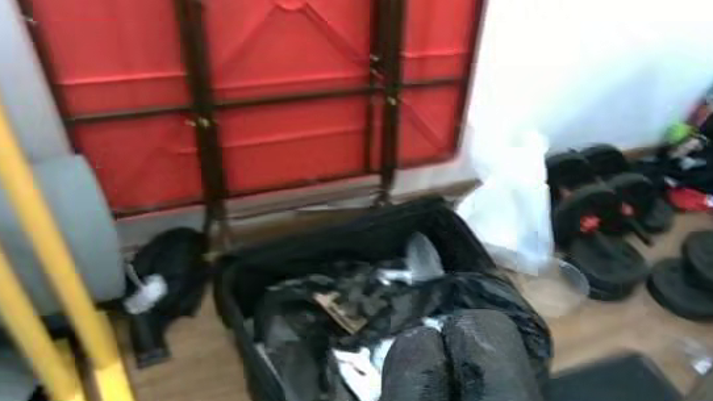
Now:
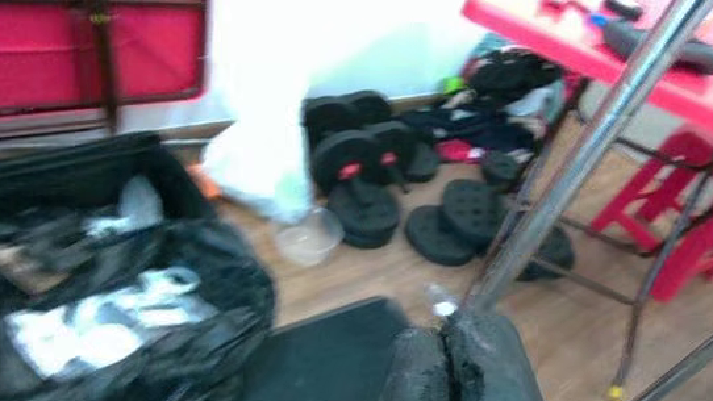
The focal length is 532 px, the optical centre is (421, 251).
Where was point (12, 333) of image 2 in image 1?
[338, 367]
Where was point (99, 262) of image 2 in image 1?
[395, 308]
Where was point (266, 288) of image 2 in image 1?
[542, 337]
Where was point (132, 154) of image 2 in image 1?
[419, 214]
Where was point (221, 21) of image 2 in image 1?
[475, 92]
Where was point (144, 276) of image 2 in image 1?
[426, 323]
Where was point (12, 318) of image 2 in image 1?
[336, 354]
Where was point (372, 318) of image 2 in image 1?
[626, 373]
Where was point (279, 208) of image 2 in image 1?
[523, 260]
